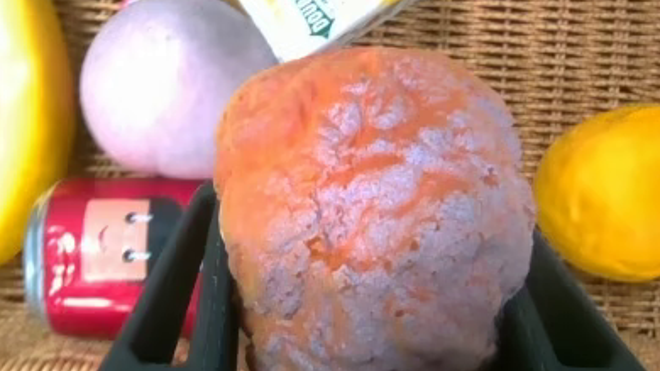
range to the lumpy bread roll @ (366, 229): 0.084 m
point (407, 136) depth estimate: 0.090 m
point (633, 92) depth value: 0.265 m
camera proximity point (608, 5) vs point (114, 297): Point (114, 297)
